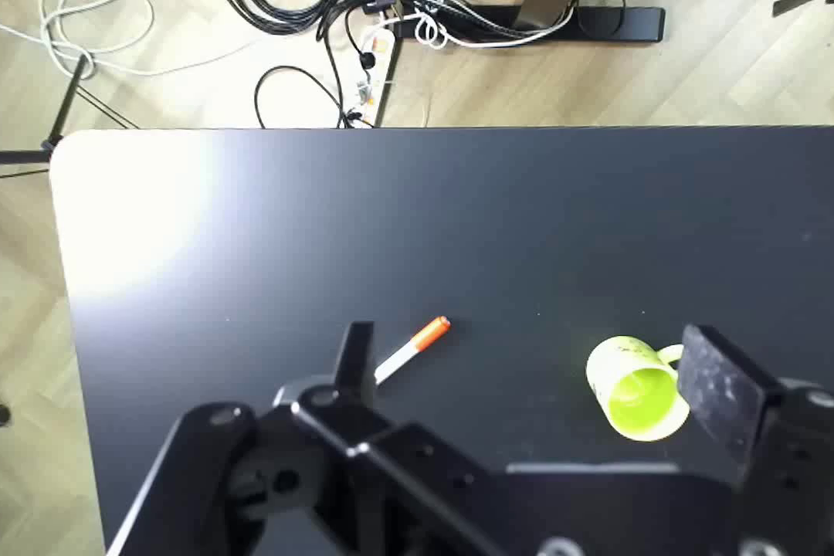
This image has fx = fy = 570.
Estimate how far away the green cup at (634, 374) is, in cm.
62.3
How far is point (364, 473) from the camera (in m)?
0.094
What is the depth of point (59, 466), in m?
1.899
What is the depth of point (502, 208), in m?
0.642
